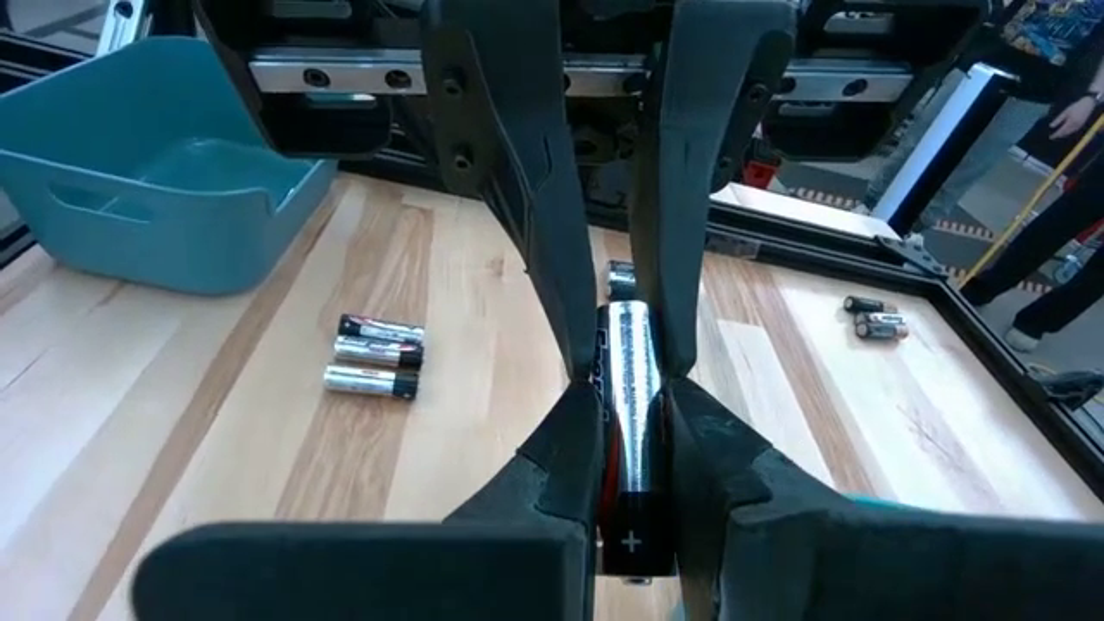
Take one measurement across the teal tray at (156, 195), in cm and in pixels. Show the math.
True size ≈ 16.6 cm
Opposite edges: (50, 77), (265, 275)
Size in the image = √((265 − 50)² + (275 − 77)²) = 292 px
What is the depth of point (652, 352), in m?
0.107
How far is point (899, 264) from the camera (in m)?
0.598
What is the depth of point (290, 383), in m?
0.300
